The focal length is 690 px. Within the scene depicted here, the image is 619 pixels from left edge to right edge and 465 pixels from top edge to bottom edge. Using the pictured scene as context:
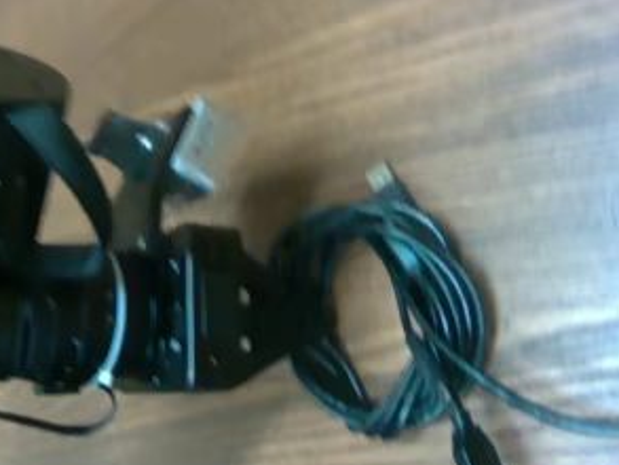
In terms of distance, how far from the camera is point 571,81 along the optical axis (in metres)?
0.301

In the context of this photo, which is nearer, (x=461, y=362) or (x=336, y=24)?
(x=461, y=362)

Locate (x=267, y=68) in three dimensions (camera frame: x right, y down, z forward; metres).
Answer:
(-0.026, -0.094, 0.401)

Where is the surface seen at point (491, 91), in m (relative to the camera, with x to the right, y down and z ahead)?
(0.078, -0.062, 0.320)

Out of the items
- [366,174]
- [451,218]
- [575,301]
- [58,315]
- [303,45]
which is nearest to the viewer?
[58,315]

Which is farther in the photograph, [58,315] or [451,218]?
[451,218]

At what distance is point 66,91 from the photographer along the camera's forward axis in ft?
0.706

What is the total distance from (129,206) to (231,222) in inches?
4.33

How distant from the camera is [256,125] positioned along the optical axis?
0.400 metres

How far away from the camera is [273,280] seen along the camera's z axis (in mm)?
312

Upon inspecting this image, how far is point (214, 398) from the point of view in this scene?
1.311 ft

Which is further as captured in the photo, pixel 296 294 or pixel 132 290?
pixel 296 294

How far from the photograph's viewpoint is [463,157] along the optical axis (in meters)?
0.325

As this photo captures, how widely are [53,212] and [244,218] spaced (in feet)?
0.649

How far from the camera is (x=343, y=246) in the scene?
0.355 meters

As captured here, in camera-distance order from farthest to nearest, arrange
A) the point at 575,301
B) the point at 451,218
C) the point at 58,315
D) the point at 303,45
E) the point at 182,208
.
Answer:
the point at 182,208, the point at 303,45, the point at 451,218, the point at 575,301, the point at 58,315

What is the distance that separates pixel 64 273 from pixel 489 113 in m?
0.196

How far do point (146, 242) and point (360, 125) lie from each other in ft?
0.433

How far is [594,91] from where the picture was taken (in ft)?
0.967

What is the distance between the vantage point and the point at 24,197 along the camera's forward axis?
0.690ft

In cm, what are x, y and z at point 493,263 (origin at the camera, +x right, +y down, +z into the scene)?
(7.8, 1.4, 31.1)

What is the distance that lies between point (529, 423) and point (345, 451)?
92 mm

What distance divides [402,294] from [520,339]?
53mm
